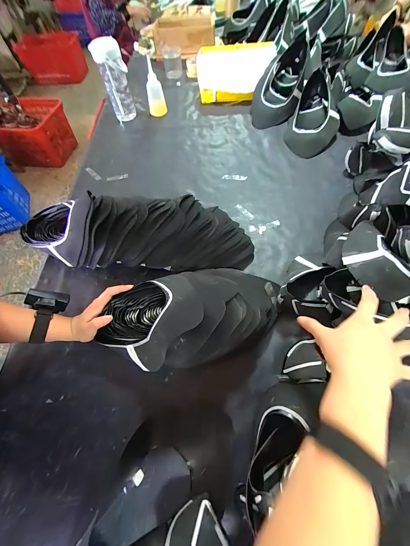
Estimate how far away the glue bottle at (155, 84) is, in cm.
82.3
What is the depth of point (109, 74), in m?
0.745
